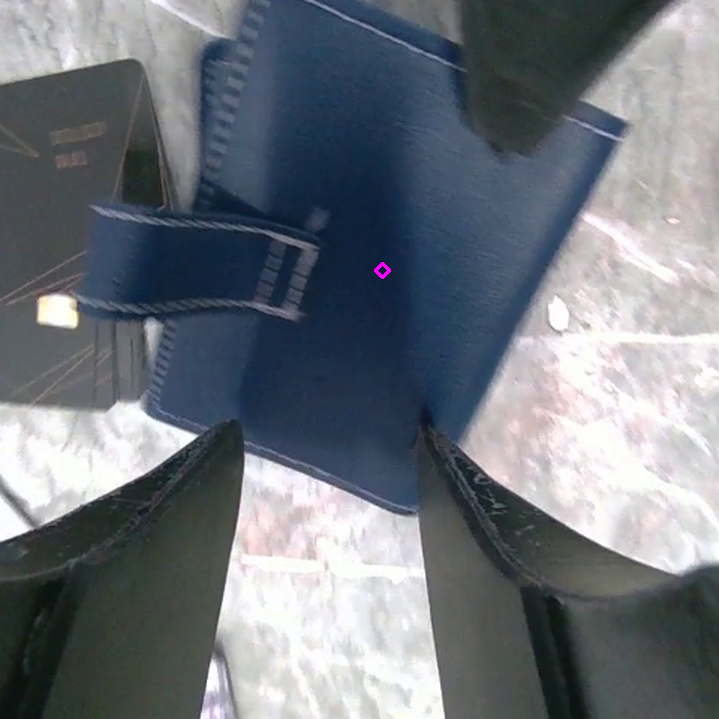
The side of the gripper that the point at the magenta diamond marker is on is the right.
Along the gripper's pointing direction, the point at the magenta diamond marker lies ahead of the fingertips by 2.4 cm.
